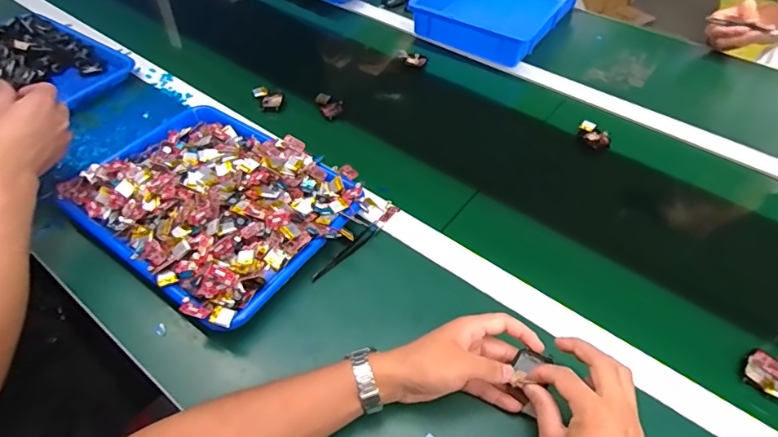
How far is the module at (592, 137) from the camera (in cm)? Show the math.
Edges: (578, 125), (609, 148)
Physical span ≈ 5.9 cm
Span in pixels = √((609 - 578)² + (148 - 125)²) = 39 px
Focal length ≈ 470 px
Distance = focal length × physical span / span in pixels = 470 × 5.9 / 39 = 71.1 cm
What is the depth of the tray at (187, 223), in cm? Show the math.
Edges: (88, 165), (259, 309)
Physical span ≈ 28.2 cm
Span in pixels = √((259 - 88)² + (309 - 165)²) = 224 px
Distance = focal length × physical span / span in pixels = 470 × 28.2 / 224 = 59.2 cm
